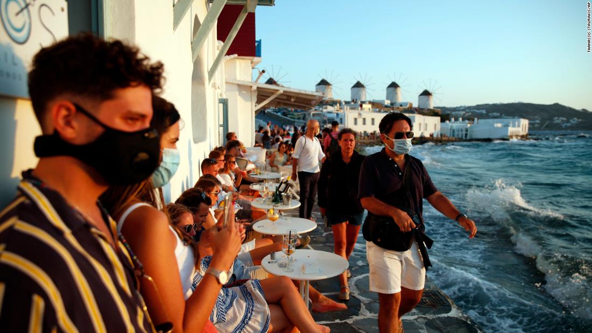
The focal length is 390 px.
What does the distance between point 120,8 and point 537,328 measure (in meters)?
6.05

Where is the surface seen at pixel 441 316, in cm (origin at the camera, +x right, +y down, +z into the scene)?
(156, 161, 419)

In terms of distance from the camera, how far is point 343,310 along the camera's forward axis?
425 cm

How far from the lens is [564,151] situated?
51.7 metres

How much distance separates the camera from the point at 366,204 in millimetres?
3398

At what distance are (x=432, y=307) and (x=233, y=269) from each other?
2449 mm

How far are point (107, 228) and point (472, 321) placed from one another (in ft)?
13.5

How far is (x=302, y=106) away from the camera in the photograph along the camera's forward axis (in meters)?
22.4

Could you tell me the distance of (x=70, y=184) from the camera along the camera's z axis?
3.32ft

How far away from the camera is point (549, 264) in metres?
8.01

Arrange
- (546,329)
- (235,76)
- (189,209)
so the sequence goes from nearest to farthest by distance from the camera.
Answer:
(189,209) < (546,329) < (235,76)

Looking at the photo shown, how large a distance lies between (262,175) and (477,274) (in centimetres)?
481

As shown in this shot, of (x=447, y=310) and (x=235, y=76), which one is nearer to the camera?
(x=447, y=310)

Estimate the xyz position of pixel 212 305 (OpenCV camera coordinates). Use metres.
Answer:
(-0.33, 0.56, 1.56)

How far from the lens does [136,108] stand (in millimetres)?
1064

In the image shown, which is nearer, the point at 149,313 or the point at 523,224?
the point at 149,313

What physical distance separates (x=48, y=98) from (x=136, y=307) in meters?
0.60

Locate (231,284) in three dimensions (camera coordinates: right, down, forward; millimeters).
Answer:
(-471, 868, 2848)

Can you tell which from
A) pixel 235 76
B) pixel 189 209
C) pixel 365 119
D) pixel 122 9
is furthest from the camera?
pixel 365 119

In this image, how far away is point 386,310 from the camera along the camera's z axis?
3326mm

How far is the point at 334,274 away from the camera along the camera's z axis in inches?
128

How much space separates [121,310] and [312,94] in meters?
16.6

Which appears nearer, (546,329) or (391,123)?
(391,123)
